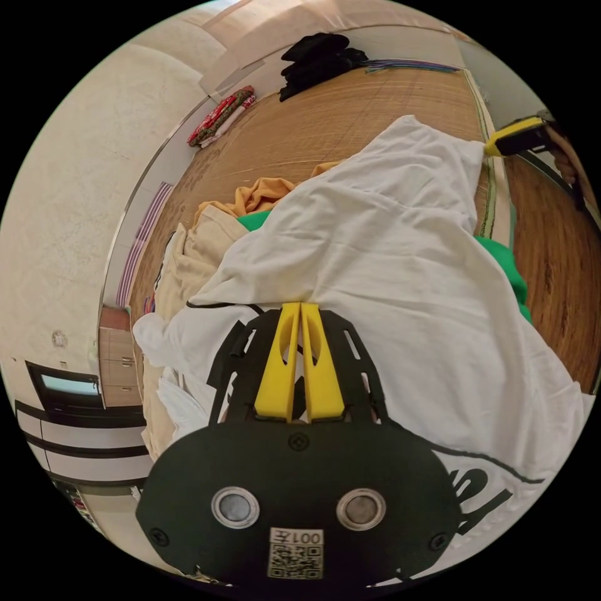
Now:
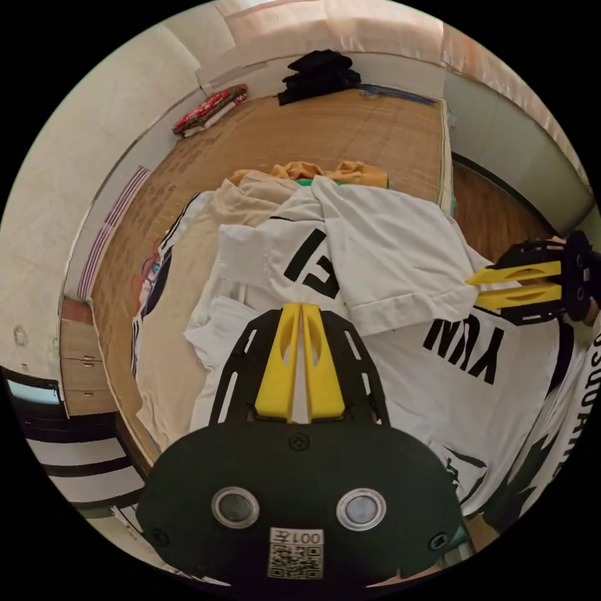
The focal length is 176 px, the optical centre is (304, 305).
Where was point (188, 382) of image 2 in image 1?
[168, 427]
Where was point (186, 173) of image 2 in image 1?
[194, 191]
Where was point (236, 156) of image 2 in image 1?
[229, 170]
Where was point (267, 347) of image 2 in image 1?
on the gripper
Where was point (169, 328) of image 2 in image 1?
[156, 376]
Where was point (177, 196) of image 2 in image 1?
[184, 220]
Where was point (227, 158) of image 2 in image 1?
[223, 174]
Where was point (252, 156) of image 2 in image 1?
[241, 169]
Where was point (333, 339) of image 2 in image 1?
on the gripper
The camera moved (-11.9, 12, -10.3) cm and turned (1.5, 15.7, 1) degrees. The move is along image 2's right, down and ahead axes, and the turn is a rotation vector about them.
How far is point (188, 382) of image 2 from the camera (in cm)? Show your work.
In image 1: (168, 427)
Lens distortion: too large to triangulate
Estimated depth ≈ 24.8 cm
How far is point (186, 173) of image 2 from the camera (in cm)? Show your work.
In image 1: (194, 191)
Lens distortion: too large to triangulate
Estimated depth ≈ 57.8 cm
